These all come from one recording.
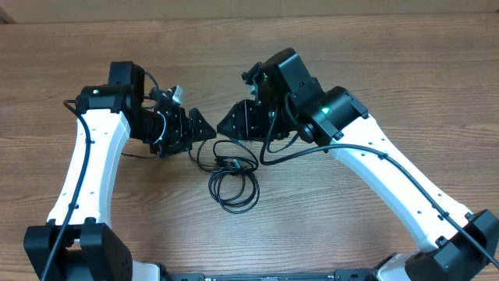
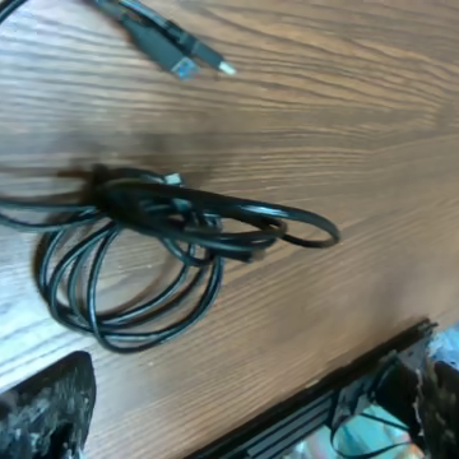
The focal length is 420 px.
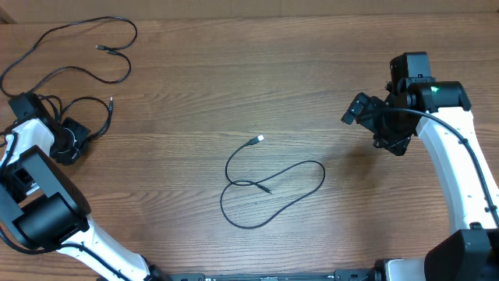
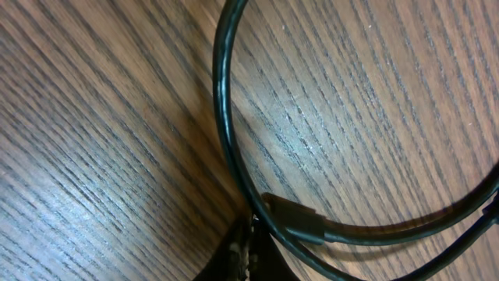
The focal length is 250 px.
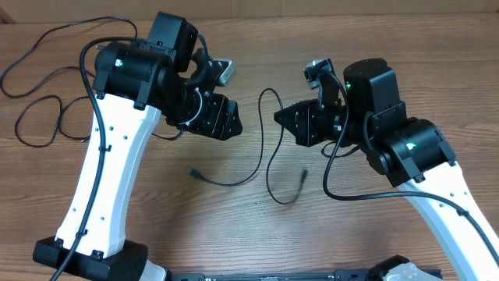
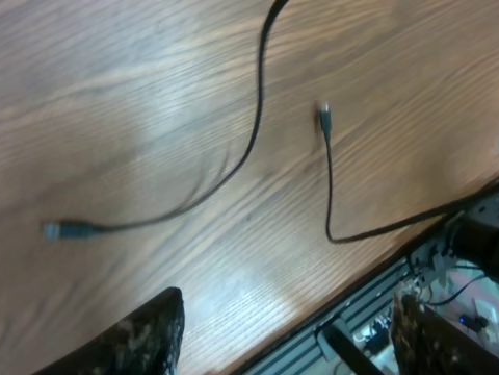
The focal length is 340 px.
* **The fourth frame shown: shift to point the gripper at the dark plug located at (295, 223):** Right by 18 millimetres, up by 2 millimetres.
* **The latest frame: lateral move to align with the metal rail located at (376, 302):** Right by 120 millimetres.
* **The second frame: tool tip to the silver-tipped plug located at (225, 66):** 210 millimetres.
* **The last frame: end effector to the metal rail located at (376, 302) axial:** 293 millimetres.
